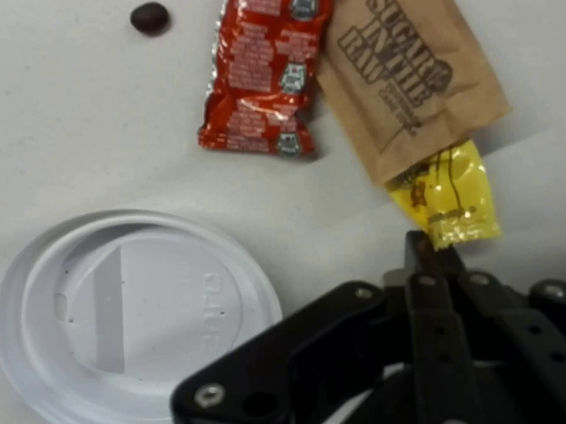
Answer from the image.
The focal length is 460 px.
If the photo were rotated 90 degrees clockwise, would the yellow sauce package appear below or above the white lid?
Below.
From the camera's viewpoint, on which side of the red packet at (279, 7) is the brown packet at (406, 79) located: right or left?
Right.
Which way must the camera pan, right or left, for the white lid to leave the frame without ever passing the middle?
Right.
Imagine showing someone this image flipped left-to-right; which object would they see farther right, the red packet at (279, 7) or the yellow sauce package?
The red packet.
If the brown packet at (406, 79) were pushed to the left in the image, would it end up nearer the photo's centre?
Yes.
